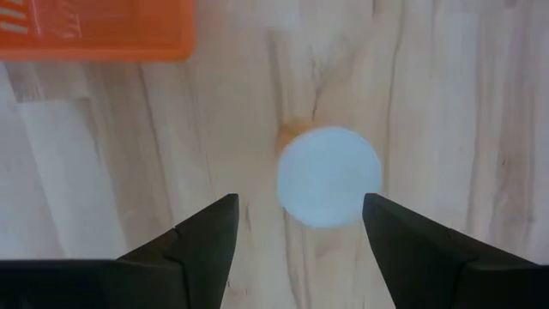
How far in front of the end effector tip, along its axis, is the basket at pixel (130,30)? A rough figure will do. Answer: 8 cm.
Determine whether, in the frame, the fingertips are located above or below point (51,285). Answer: Above.
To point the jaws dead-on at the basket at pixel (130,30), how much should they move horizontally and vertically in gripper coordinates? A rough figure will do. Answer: Left: 9 cm / up: 7 cm.
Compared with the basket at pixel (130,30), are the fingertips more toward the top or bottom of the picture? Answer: Bottom.
